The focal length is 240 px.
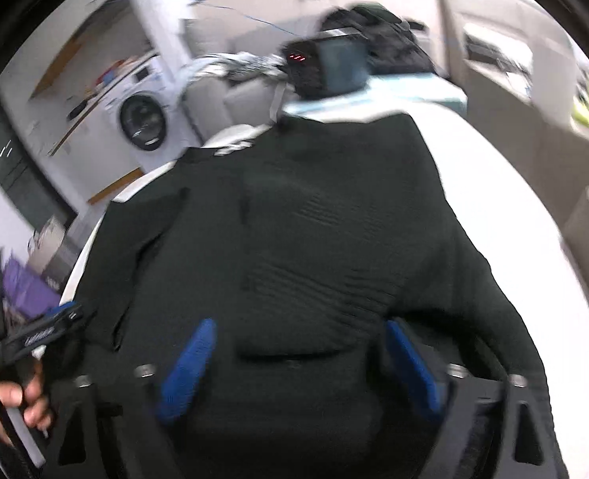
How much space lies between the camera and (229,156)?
0.352 meters

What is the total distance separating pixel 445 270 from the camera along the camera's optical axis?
4.89 inches

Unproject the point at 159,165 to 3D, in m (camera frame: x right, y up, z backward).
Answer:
(-1.182, 0.665, -1.834)

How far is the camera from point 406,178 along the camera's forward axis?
0.194m

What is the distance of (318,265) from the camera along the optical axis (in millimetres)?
163

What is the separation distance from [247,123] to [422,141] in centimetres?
137.5

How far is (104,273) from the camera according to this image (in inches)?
9.50

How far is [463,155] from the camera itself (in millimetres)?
226

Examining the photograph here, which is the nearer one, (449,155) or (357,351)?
(357,351)

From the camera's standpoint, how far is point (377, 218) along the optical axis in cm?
17.5

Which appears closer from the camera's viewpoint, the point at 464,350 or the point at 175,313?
the point at 464,350

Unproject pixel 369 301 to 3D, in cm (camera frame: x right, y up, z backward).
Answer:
(4.4, -3.6, -13.5)

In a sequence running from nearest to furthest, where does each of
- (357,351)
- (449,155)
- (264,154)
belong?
(357,351) < (449,155) < (264,154)

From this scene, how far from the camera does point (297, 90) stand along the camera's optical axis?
71.9cm

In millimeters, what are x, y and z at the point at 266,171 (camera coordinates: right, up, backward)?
(-32, 79, -273)

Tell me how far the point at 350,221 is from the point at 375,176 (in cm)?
5.9

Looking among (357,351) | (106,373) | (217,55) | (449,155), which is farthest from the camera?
(217,55)

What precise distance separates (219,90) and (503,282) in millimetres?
1584

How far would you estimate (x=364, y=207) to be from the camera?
0.188 metres

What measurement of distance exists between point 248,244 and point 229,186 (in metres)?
0.114

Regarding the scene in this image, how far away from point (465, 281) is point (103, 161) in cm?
288.3

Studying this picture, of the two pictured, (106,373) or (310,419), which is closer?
(310,419)

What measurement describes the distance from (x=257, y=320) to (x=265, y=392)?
4.7 cm
